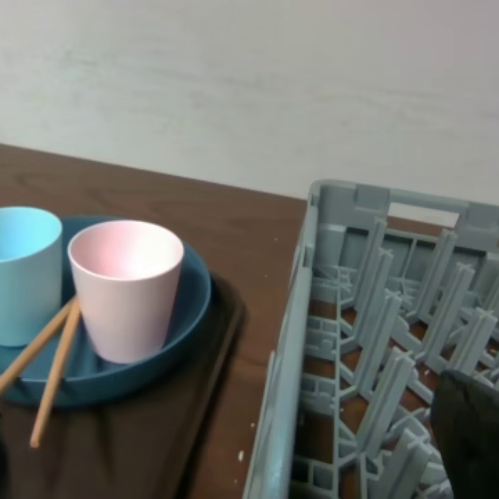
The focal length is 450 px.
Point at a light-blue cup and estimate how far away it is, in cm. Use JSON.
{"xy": [3, 244], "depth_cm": 33.2}
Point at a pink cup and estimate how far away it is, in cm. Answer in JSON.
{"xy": [126, 251], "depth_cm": 32.7}
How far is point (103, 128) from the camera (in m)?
0.645
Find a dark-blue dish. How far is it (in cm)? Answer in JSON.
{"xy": [99, 380], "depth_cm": 26.6}
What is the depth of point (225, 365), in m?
0.334
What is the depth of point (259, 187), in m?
0.615
